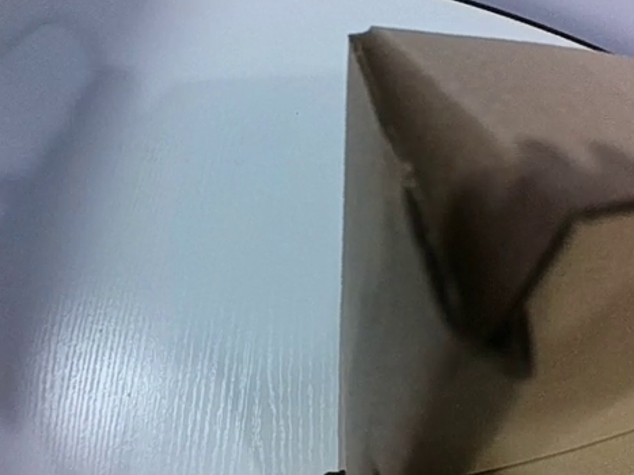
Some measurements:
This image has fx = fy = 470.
Check if the surface at [625, 42] is closer to camera than the surface at [264, 253].
Options: No | Yes
No
Who's closer to the camera, the surface at [546, 26] or the surface at [208, 346]?
Options: the surface at [208, 346] | the surface at [546, 26]
the surface at [208, 346]
Estimate, in the real 3D scene, the distance from the surface at [264, 253] to the surface at [262, 152].
Options: 11.1 centimetres | 6.9 centimetres
6.9 centimetres
Report the depth value at the surface at [101, 254].
Options: 56.9 centimetres | 25.0 centimetres | 37.7 centimetres
25.0 centimetres
which one closer to camera, the surface at [84, 289] or the surface at [262, 152]?
Options: the surface at [84, 289] | the surface at [262, 152]
the surface at [84, 289]
